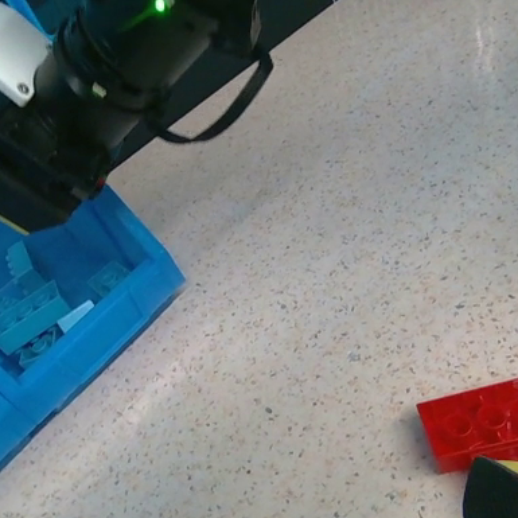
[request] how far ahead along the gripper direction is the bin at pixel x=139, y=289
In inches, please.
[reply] 10.9 inches.
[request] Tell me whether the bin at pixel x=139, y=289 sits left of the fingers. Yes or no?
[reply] Yes.
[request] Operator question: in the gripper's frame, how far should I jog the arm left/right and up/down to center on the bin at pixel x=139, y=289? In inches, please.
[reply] 2.2 inches to the left and 3.9 inches down.
